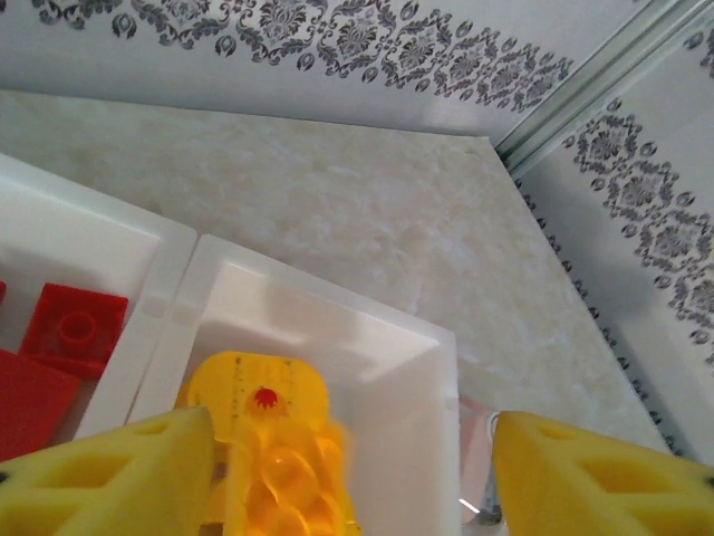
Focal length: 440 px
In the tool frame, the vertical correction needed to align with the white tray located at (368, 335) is 39 mm down.
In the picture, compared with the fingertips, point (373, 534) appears lower.
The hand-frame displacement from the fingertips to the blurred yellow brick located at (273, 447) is 31 mm to the left, 64 mm down and 53 mm forward.
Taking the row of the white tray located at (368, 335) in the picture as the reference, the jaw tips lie below it.
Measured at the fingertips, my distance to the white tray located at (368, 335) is 102 mm.
